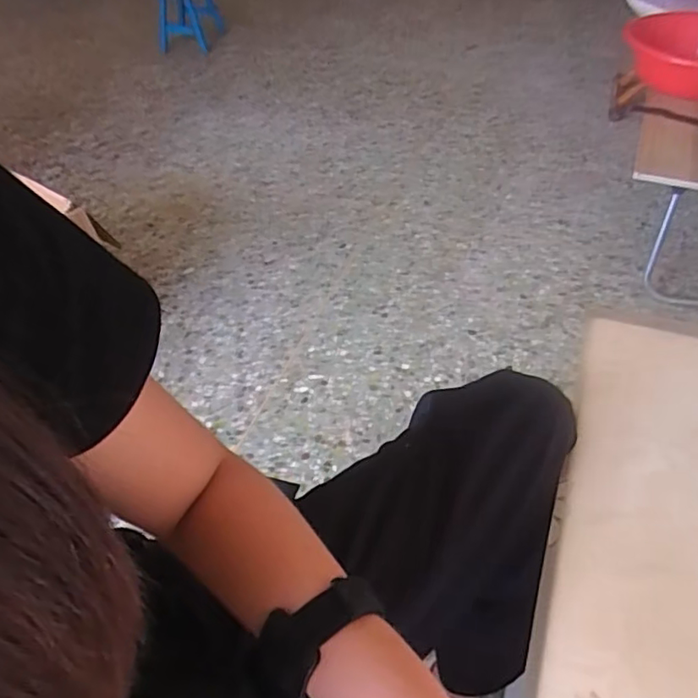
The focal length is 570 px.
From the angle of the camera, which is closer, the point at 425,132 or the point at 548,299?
the point at 548,299

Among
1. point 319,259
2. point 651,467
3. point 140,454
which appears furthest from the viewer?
point 319,259

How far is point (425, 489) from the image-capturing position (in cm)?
44.6

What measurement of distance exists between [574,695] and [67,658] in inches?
13.30

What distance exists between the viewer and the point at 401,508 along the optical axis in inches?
17.77

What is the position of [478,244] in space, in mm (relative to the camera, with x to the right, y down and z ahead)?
(315, -256, 1374)

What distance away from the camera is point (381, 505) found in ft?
1.526

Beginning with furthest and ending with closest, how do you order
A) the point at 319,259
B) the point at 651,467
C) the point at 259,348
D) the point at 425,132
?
the point at 425,132, the point at 319,259, the point at 259,348, the point at 651,467

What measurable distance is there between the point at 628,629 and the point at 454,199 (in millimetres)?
1280

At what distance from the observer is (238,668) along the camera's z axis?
1.070ft

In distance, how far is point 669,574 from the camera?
0.417m

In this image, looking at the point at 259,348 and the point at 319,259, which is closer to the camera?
the point at 259,348

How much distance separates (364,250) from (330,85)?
112.0 cm

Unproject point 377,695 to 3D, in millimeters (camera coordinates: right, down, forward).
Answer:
(13, 152, 252)

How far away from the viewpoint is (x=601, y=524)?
0.446 metres

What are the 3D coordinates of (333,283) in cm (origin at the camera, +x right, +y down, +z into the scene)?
(-3.3, -15.1, 130.3)

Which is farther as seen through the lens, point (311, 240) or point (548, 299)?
point (311, 240)

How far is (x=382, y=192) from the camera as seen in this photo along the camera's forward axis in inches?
61.79

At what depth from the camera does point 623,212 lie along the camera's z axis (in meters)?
1.433

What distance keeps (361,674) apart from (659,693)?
0.242m

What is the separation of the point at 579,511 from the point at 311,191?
1314mm

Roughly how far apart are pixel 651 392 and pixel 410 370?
0.606m

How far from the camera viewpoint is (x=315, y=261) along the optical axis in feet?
4.503
